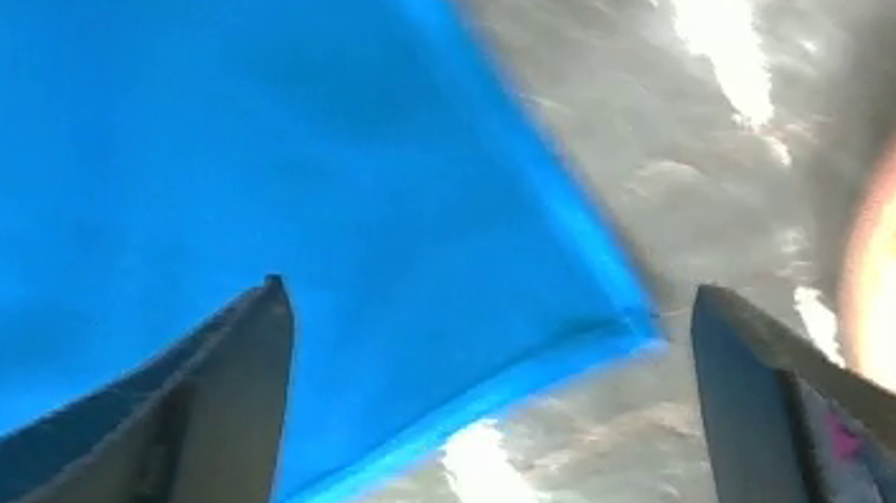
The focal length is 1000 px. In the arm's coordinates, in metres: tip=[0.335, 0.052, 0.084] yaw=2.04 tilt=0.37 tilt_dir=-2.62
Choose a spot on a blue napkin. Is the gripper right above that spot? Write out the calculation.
Blue napkin: pixel (69, 44)
Spot straight below the gripper: (499, 105)
Gap right in the picture: about -0.089 m
Gap up in the picture: about 0.015 m
Picture right, in the arm's axes = (cos(yaw), sin(yaw)) = (cos(2.04), sin(2.04)) = (-0.452, 0.892)
Picture up, in the arm's axes = (-sin(yaw), cos(yaw)) = (-0.892, -0.452)
Move = gap right * picture right + gap up * picture up = -0.089 * (-0.452, 0.892) + 0.015 * (-0.892, -0.452) = (0.027, -0.086) m
Target = tip + move = (0.335, 0.052) + (0.027, -0.086) = (0.362, -0.034) m
Length of the move = sqrt(0.027^2 + (-0.086)^2) = 0.090 m
Lined up (within 0.02 m)? 0.090 >= 0.02, so no
